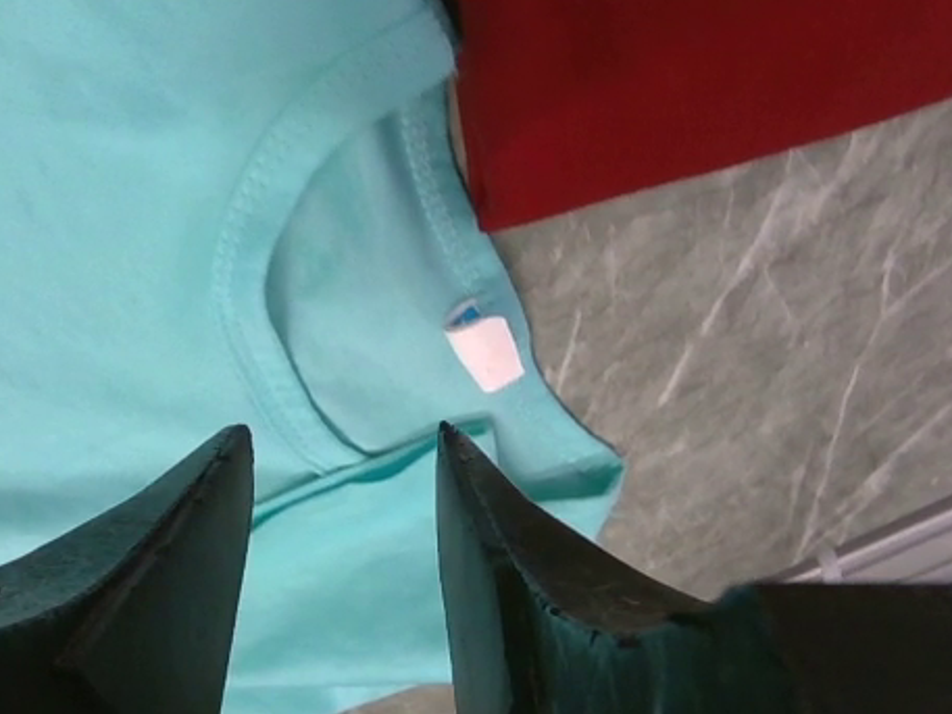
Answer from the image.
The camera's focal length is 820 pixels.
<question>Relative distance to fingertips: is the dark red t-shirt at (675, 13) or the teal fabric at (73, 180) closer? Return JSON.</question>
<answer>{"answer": "teal fabric"}</answer>
